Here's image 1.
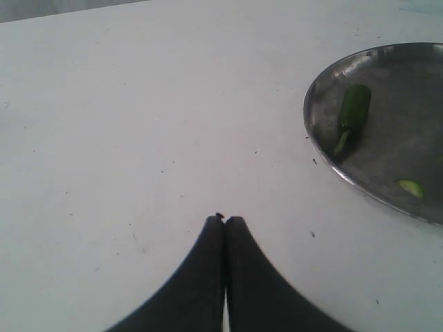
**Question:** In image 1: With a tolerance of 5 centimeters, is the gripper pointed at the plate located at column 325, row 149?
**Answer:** No

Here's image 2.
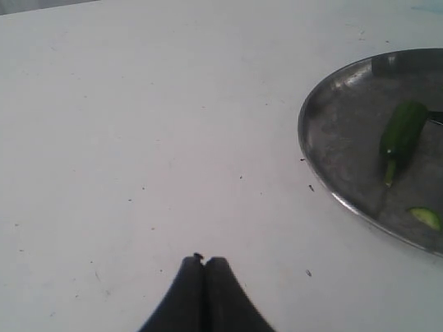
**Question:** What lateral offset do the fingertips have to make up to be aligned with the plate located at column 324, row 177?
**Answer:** 9.1 centimeters right

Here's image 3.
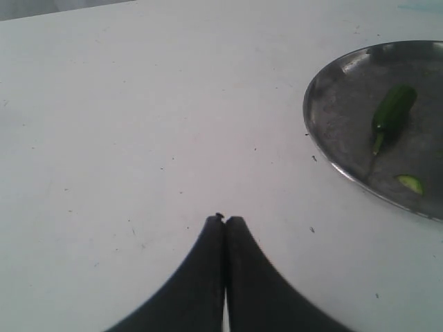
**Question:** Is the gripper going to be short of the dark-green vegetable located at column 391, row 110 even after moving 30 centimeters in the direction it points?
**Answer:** No

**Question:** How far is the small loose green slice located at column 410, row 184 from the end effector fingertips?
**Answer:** 21.1 centimeters

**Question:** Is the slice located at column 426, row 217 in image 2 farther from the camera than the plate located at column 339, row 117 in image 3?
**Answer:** No

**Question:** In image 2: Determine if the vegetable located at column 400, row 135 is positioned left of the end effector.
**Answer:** No

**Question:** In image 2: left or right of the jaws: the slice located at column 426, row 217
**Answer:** Right

